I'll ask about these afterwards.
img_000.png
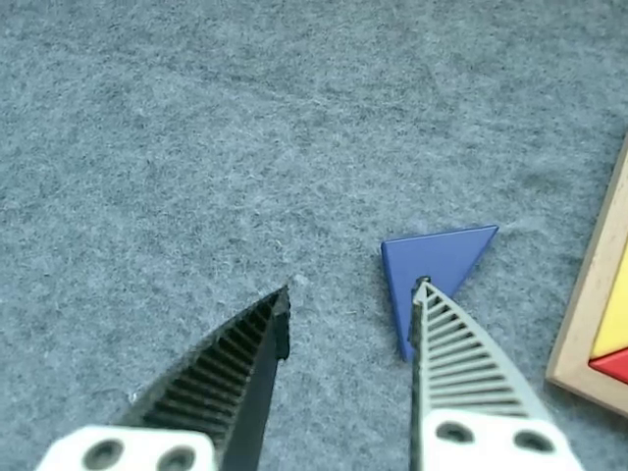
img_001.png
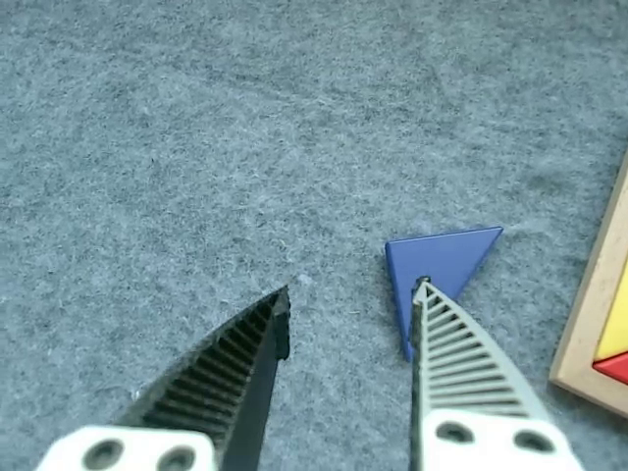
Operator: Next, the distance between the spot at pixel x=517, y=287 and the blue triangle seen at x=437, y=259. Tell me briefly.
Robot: Close to 1.4 in.
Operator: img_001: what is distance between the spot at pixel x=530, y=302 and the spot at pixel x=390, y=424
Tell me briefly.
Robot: Roughly 2.8 in.
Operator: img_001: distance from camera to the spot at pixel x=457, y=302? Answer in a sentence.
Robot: I'd say 6.9 in.
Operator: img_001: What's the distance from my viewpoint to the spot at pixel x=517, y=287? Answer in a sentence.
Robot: The spot at pixel x=517, y=287 sits about 6.9 in away.
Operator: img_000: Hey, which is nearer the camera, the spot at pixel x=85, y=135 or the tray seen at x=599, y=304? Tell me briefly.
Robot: Going with the tray seen at x=599, y=304.
